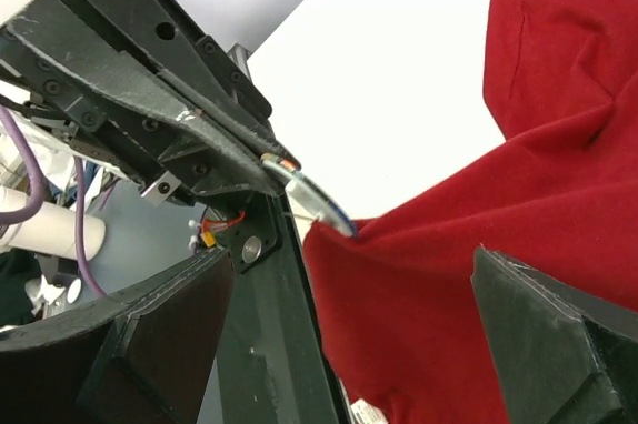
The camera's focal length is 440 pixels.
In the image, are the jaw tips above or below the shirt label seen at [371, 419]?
above
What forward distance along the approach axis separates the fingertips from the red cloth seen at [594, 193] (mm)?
92 mm
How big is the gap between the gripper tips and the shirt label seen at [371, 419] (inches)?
9.1 in
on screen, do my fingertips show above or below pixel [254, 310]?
above
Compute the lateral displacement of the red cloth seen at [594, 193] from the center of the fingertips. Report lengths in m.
0.154 m to the right
